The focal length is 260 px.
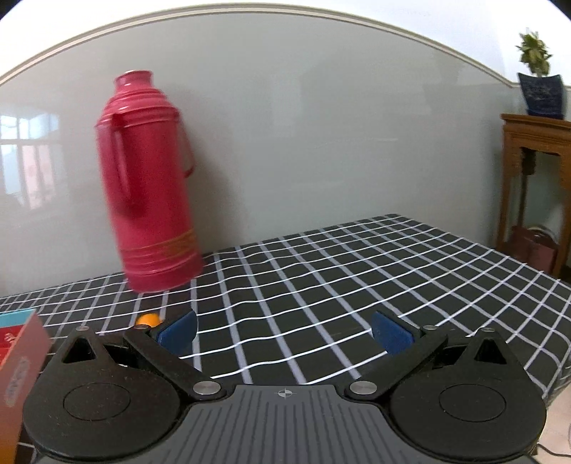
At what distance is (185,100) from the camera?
447 mm

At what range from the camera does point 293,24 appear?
0.456 metres

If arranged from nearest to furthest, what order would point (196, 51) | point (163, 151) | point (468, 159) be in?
point (163, 151) → point (196, 51) → point (468, 159)

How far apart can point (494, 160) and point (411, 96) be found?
552mm

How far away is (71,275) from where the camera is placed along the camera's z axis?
1.497 feet

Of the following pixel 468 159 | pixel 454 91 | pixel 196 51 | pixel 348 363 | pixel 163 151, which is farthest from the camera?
pixel 468 159

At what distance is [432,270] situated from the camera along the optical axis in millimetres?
371

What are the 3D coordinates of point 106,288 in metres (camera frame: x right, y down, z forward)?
(-0.334, 0.078, 0.415)

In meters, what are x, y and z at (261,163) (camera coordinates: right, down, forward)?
(-0.048, -0.173, 0.536)

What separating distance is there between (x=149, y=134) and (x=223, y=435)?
1.292ft

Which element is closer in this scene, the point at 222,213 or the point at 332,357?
the point at 332,357

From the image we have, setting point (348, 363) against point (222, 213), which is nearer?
point (348, 363)

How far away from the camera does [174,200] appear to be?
0.387 metres

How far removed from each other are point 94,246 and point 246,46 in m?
0.533

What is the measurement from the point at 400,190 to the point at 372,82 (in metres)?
0.300

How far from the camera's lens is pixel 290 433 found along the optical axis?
4.3 cm

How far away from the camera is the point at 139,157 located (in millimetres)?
325

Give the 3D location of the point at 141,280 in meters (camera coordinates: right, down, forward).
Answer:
(-0.233, 0.055, 0.388)

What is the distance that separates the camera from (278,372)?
23.1 centimetres

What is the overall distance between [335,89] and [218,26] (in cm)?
30.5

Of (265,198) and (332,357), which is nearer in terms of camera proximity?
(332,357)

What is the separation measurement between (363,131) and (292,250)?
34.7 centimetres

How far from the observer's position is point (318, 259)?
1.510ft
